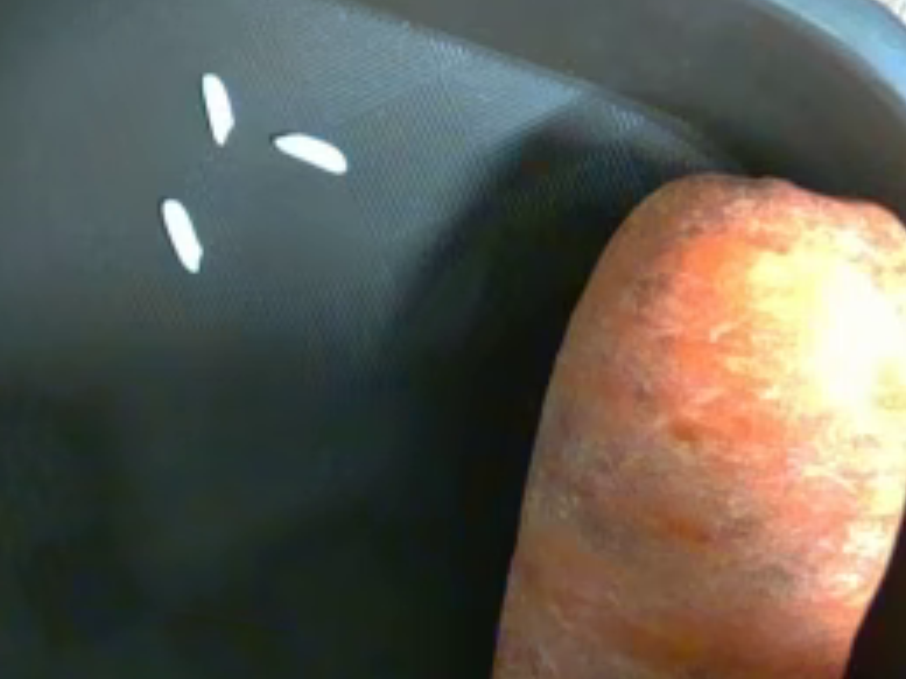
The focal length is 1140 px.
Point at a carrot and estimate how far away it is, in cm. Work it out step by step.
Position in the image: (736, 397)
Endpoints: (514, 554), (855, 634)
Size in the image = √((855 - 514)² + (634 - 554)²) = 350 px
True size ≈ 2.6 cm
Distance from the camera = focal length · true size / size in the image = 1140 · 2.6 / 350 = 8.5 cm
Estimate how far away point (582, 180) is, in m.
0.106
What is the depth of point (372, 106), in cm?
10.7
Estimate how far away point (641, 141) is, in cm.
10.4
